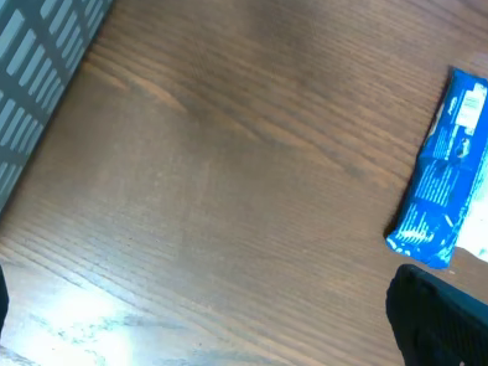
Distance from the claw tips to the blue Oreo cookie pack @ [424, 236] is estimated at 34.0 cm.
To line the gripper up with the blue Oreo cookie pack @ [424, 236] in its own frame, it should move 20.7 cm to the right and 16.1 cm down.
